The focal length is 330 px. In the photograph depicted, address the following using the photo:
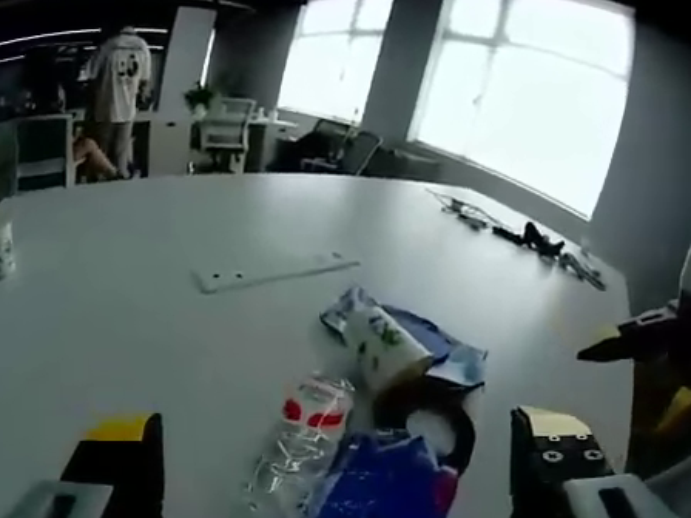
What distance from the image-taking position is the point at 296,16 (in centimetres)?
349.3

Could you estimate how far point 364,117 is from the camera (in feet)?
10.228

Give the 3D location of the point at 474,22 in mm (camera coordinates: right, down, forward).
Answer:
(1132, -2045, 2098)

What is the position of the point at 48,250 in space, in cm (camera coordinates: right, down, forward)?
(-49.5, -2.4, 37.7)

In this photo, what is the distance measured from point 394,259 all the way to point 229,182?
0.535m

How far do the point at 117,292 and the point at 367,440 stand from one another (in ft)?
1.168

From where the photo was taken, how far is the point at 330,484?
0.203 m

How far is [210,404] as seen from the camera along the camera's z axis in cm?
25.7

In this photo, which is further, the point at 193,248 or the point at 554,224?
the point at 554,224

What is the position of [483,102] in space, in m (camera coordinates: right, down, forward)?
(1.128, -1.276, 2.262)

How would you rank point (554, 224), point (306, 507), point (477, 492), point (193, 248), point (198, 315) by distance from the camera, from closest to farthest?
point (306, 507), point (477, 492), point (198, 315), point (193, 248), point (554, 224)

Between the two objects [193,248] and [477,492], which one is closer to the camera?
[477,492]

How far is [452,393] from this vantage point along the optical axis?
32.5cm

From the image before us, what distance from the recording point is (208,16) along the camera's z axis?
153.43 inches

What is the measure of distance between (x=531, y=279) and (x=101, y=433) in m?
0.904

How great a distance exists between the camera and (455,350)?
0.408m

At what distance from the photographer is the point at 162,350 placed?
29.5 centimetres

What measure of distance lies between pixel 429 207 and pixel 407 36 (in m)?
2.388

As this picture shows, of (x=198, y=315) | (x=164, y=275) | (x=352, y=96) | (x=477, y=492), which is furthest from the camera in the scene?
(x=352, y=96)

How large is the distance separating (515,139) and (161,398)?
262.4cm

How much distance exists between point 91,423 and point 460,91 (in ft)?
9.669

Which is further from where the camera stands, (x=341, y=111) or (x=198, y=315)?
(x=341, y=111)

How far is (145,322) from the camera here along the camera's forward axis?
0.322 meters
